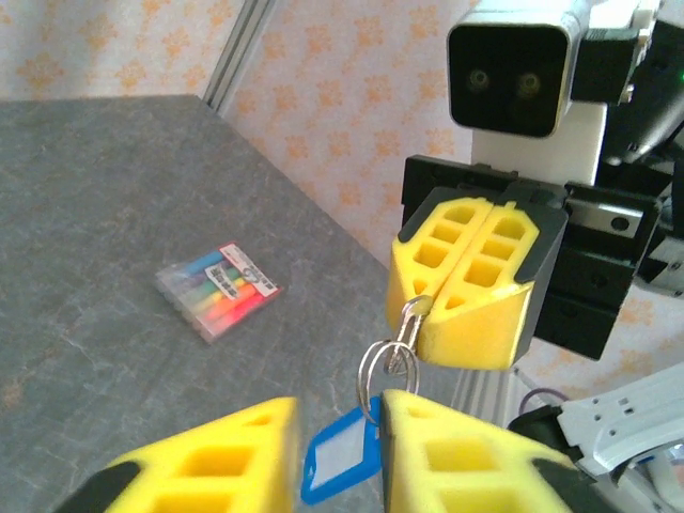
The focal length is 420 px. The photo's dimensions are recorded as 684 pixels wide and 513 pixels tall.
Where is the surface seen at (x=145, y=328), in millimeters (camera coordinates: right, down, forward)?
(-193, 72, 423)

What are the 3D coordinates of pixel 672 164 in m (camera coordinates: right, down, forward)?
(0.179, -0.050, 0.221)

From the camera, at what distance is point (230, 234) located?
595 millimetres

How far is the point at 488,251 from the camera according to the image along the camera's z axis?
5.78 inches

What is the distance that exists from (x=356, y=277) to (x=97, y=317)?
0.400 metres

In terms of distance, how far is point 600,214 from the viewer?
164 mm

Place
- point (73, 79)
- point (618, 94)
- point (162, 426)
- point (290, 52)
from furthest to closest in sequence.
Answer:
point (290, 52)
point (73, 79)
point (162, 426)
point (618, 94)

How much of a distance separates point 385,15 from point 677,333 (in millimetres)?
693

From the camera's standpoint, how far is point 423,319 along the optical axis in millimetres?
128

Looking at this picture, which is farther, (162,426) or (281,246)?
(281,246)

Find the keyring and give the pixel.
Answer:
[387, 369]

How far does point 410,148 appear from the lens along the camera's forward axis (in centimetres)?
74.5

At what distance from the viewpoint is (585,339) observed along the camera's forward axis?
174mm

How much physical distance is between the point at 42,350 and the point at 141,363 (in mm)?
81

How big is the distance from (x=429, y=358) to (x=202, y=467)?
7.8 cm

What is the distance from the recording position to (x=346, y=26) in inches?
28.31

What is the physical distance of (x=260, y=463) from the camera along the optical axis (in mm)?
64

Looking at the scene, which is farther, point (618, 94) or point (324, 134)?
point (324, 134)
